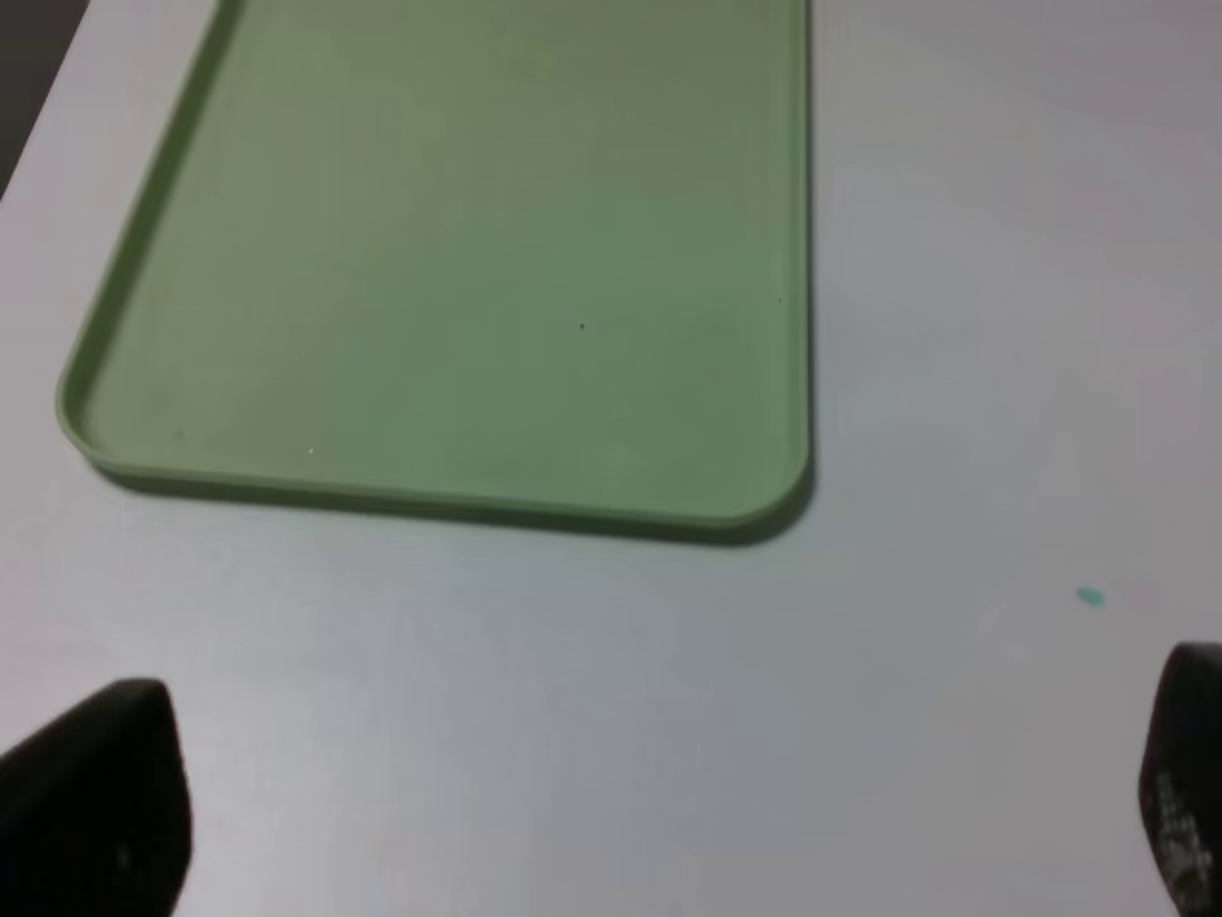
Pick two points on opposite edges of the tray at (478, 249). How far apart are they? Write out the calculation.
True span ≈ 26.3 cm
Edge pixels: (107, 271), (810, 271)
Span in pixels = 810 - 107 = 703 px
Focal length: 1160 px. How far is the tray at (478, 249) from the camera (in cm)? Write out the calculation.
Depth = focal length × true span / span in pixels = 1160 × 26.3 / 703 = 43.4 cm
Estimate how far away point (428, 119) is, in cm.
48.8
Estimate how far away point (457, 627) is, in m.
0.37
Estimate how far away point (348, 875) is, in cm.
32.4
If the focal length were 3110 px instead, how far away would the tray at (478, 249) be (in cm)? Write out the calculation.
Depth = focal length × true span / span in pixels = 3110 × 26.3 / 703 = 116.3 cm
